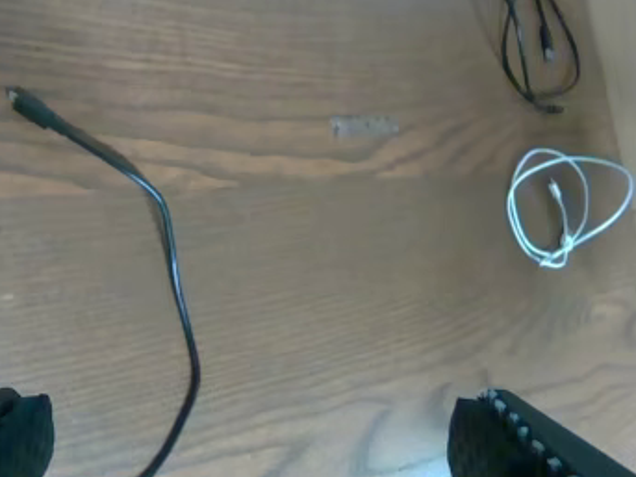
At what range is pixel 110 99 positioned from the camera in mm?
353

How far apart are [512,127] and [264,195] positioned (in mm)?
357

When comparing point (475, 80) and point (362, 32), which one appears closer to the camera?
point (362, 32)

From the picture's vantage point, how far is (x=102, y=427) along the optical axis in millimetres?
328

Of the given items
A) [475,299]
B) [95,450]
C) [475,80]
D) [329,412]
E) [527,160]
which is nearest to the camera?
[95,450]

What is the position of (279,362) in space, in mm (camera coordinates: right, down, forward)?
(-28, 84, 416)

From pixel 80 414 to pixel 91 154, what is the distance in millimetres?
147

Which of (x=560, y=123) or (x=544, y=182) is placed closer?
(x=544, y=182)

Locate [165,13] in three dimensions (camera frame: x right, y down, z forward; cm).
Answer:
(-10.2, -15.0, 38.8)

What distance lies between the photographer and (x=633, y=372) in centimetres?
77.4

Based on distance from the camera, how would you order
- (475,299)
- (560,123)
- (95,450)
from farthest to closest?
(560,123)
(475,299)
(95,450)

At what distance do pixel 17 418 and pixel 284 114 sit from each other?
37.7 cm

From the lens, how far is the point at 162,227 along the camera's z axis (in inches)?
14.48

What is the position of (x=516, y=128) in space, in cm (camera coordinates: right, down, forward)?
(21.1, -11.9, 67.0)

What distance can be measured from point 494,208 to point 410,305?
167 millimetres

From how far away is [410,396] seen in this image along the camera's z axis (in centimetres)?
50.0

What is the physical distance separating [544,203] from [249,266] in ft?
1.346

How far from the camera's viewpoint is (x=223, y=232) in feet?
1.305

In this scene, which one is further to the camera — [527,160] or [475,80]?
[527,160]

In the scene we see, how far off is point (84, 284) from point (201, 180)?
4.11 inches

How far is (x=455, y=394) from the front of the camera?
1.767 feet

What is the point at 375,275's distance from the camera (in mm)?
490

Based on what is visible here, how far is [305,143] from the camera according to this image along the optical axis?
458mm
